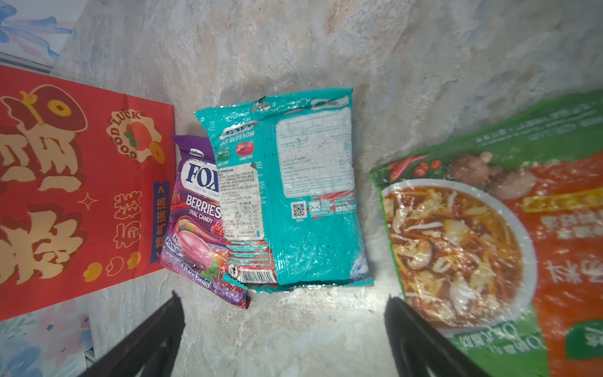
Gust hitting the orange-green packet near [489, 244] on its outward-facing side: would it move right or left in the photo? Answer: Left.
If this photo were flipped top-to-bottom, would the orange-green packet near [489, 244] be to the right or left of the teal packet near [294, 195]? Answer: Right.
